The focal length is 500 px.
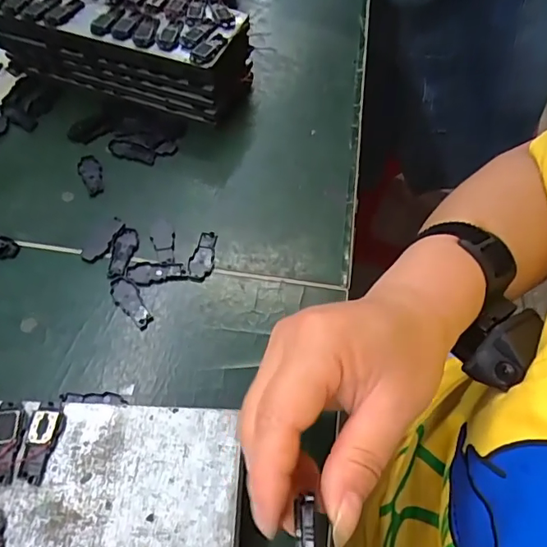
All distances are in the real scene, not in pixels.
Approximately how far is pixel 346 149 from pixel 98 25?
21.6 cm

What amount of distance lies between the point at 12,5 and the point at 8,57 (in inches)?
2.34

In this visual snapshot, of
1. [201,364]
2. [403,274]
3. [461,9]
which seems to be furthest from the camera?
[461,9]

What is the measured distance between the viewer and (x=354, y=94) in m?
0.45

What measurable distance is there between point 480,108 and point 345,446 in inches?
28.44

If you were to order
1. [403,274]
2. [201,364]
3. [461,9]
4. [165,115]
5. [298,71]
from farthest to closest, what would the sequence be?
1. [461,9]
2. [298,71]
3. [165,115]
4. [201,364]
5. [403,274]

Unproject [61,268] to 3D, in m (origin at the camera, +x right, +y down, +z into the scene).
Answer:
(-0.142, -0.003, 0.333)

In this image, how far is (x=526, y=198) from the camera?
31.5cm

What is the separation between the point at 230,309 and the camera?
319mm

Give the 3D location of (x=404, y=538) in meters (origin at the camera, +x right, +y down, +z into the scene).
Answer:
(0.078, 0.157, 0.291)

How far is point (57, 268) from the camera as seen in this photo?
13.16 inches

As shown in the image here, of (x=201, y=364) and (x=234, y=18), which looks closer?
(x=201, y=364)

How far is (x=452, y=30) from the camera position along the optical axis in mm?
642

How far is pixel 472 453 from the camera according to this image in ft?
0.81

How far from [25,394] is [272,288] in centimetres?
15.9

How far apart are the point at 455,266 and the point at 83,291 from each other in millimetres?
229

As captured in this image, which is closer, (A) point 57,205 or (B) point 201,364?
(B) point 201,364

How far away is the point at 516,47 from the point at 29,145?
635mm

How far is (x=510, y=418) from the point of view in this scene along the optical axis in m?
0.23

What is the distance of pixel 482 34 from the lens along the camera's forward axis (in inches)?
25.80

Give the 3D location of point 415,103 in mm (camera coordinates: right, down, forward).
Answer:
(228, -271, 789)

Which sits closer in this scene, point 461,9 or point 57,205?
point 57,205

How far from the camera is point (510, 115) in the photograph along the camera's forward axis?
782 millimetres
